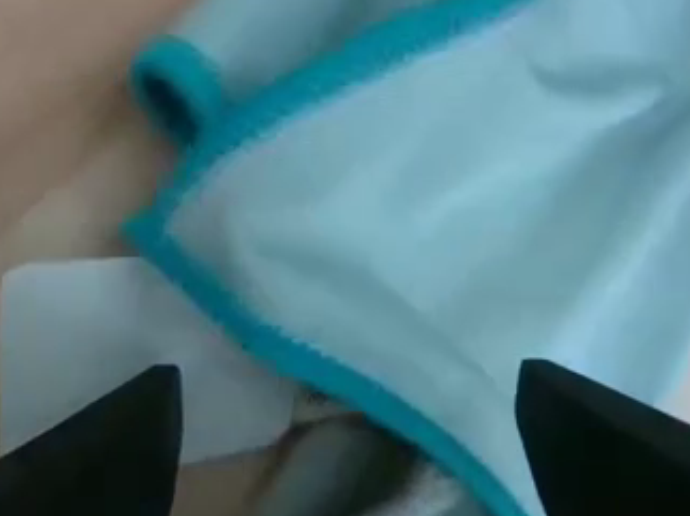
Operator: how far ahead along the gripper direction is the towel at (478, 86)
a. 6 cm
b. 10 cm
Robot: a
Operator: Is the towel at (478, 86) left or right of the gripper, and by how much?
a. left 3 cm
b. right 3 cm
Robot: b
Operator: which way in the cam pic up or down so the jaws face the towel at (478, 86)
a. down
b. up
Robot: b
